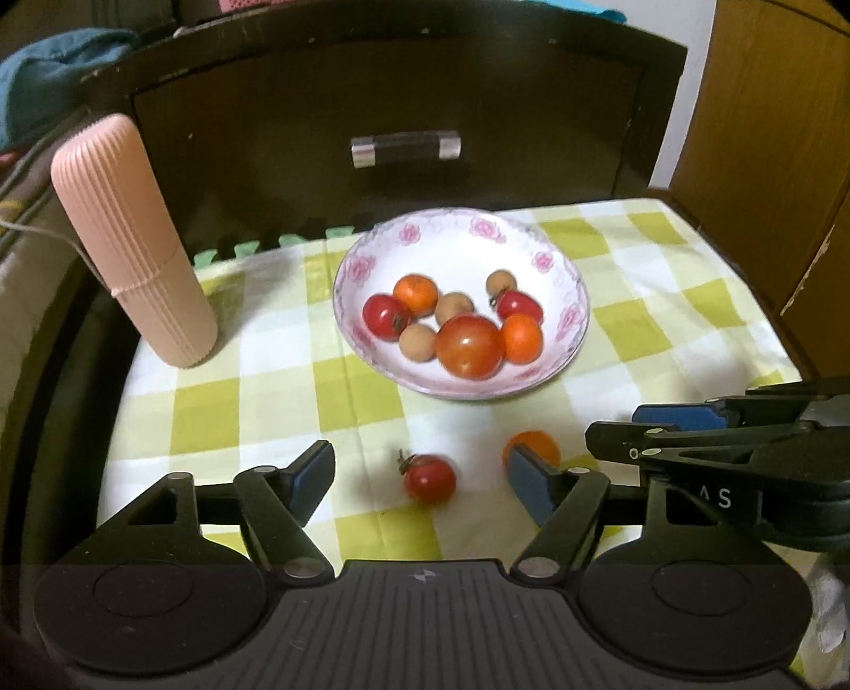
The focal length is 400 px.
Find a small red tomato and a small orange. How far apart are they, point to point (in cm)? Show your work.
Small red tomato: pixel (388, 315), depth ~ 25.9 cm
Small orange: pixel (417, 291), depth ~ 27.6 cm
Gap across the image ~ 2.7 cm
Depth gap = 27.6 - 25.9 = 1.7 cm
Straight-line distance = sqrt(gap across the image**2 + depth gap**2) = sqrt(2.7**2 + 1.7**2) = 3.2 cm
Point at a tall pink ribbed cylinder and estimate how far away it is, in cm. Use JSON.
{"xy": [107, 190], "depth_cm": 14.3}
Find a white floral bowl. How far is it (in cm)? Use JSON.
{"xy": [456, 248], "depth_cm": 33.2}
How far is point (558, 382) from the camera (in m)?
0.271
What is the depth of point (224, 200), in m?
0.312
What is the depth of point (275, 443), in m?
0.241
